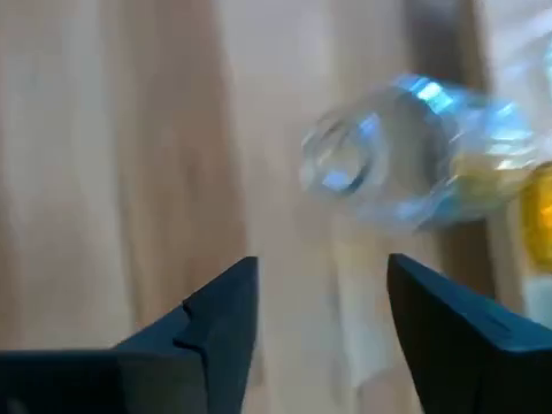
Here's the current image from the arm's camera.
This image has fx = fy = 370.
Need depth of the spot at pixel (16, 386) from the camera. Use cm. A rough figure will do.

~4 centimetres

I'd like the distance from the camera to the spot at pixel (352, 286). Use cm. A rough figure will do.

~17 centimetres

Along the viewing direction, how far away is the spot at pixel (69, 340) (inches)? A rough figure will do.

~4 inches

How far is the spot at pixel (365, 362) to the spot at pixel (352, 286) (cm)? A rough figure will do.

~3 centimetres

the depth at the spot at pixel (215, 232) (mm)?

~133 millimetres

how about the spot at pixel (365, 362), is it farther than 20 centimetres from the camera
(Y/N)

N

